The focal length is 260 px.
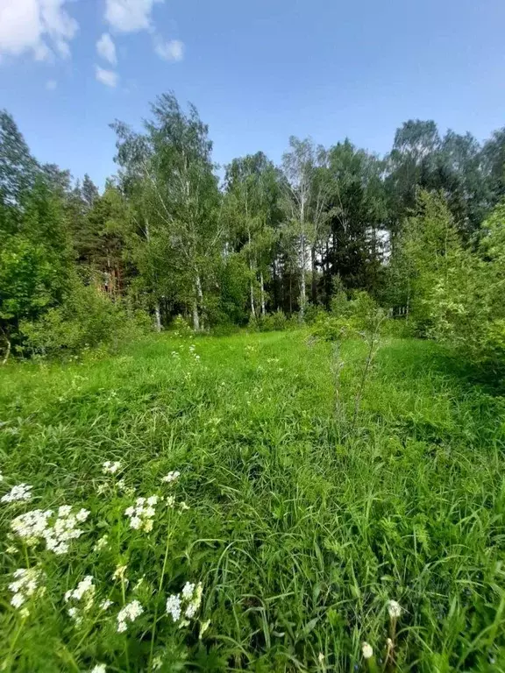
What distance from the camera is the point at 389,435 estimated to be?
108 inches

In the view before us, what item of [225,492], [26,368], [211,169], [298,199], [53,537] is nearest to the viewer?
[53,537]

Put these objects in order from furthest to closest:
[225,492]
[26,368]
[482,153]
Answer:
[482,153]
[26,368]
[225,492]

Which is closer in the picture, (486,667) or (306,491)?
(486,667)

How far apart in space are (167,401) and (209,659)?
2528 millimetres

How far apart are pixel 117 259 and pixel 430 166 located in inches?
1157

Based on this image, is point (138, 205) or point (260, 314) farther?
point (260, 314)

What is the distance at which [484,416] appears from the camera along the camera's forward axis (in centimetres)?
296

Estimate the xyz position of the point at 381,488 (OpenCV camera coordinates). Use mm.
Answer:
(1009, 1187, 2043)

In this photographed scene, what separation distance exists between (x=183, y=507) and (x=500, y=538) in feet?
6.66

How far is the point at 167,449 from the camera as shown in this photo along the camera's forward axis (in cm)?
263

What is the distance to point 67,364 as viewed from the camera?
6105mm

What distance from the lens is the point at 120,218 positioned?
19.8 m

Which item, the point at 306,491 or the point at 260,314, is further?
the point at 260,314

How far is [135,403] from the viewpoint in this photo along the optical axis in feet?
10.8

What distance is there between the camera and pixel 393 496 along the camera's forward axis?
1.93m

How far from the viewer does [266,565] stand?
1.61m

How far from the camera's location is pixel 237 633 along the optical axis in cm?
132

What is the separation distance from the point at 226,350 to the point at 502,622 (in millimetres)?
6911

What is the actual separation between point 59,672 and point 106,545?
557 mm

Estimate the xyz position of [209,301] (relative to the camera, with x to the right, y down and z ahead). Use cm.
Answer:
(-262, -213, 1612)

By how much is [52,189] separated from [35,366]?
10.7m

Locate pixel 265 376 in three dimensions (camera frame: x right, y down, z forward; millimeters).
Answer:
(215, 675, 4430)
